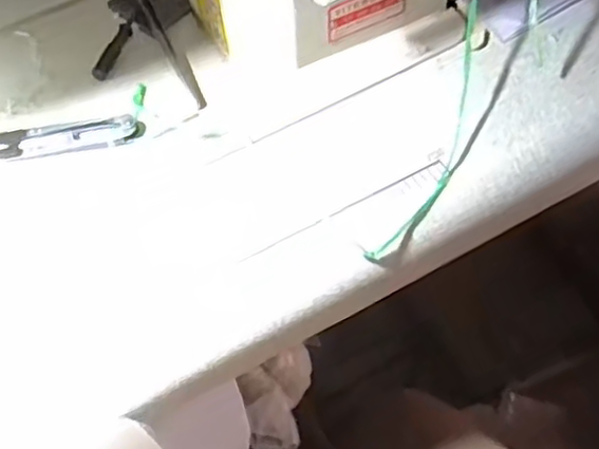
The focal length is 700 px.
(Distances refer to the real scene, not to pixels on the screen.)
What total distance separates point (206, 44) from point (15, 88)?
0.124 m

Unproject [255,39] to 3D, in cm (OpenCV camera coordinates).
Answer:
(-2.7, -11.1, 41.9)

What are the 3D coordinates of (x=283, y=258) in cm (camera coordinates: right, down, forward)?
(-0.8, 1.8, 36.7)

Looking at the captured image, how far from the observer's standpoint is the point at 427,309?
96.4 cm

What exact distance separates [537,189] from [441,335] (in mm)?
606

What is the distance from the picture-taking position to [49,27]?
0.467 meters

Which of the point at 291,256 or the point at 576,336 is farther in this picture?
the point at 576,336

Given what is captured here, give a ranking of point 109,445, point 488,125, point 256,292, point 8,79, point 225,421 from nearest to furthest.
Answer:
point 109,445
point 256,292
point 488,125
point 8,79
point 225,421

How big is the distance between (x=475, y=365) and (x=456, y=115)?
676 millimetres

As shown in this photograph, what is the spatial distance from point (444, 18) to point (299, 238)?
18.4 cm

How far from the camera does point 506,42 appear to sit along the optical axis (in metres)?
0.431

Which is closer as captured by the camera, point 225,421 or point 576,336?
point 225,421

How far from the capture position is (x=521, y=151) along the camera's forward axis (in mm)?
393

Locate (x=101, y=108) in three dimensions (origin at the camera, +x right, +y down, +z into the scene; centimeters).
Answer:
(-12.0, -7.1, 42.2)

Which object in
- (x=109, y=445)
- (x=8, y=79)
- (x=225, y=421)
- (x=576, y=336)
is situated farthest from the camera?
(x=576, y=336)

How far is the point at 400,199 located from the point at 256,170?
82mm

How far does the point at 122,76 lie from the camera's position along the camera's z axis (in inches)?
17.15

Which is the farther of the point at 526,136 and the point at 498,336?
the point at 498,336

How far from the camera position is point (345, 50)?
1.448 ft

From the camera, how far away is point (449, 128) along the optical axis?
0.395 m

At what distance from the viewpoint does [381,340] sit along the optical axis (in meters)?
0.962

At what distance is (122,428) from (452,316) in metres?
0.755

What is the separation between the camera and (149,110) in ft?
1.375
